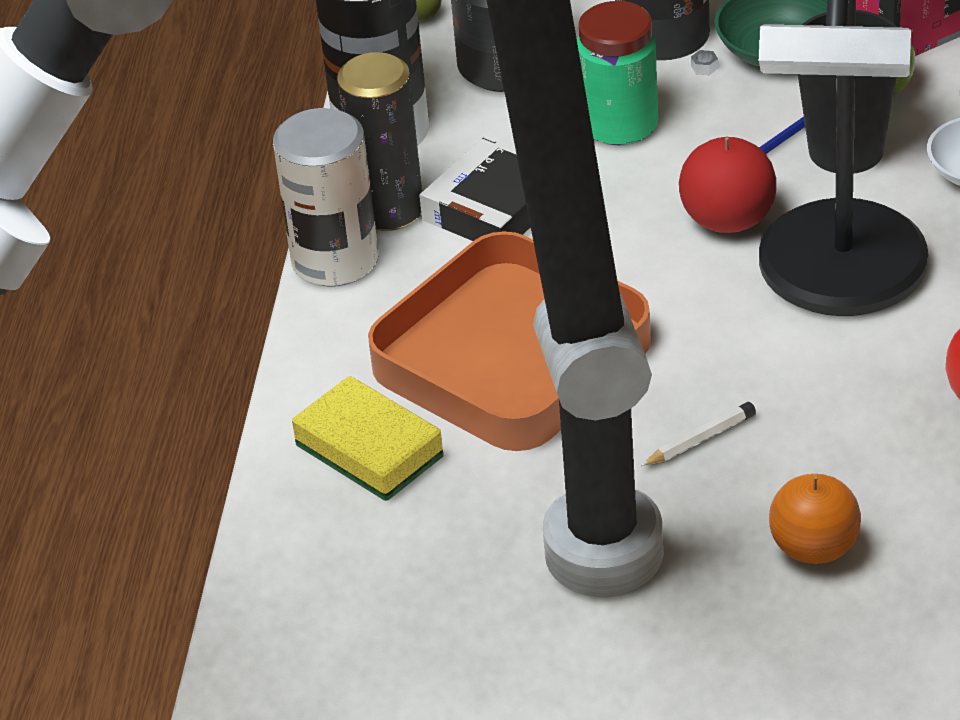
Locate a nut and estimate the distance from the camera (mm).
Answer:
(704, 62), 2282 mm

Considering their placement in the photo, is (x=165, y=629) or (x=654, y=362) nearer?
(x=654, y=362)

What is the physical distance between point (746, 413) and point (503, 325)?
0.662ft

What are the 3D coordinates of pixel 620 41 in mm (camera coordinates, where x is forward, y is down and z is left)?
(2159, -240, -106)

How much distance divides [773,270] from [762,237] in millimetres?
43

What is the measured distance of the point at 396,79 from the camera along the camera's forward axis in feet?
6.848

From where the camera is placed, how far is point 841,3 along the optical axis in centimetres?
173.3

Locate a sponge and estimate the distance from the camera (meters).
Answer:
(368,438), 1.965 meters

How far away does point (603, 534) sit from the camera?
1856 millimetres

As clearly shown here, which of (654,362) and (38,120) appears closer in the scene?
(38,120)

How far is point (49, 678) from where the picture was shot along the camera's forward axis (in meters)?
2.779

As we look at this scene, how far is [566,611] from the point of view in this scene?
1869mm

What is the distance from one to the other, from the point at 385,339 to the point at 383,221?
0.132 m

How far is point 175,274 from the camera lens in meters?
3.217

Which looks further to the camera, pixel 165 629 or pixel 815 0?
pixel 165 629

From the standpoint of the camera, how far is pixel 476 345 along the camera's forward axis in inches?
81.22

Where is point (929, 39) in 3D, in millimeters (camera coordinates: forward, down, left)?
(2282, -256, -358)

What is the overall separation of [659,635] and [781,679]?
8.6 cm

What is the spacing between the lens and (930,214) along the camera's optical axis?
2140 mm
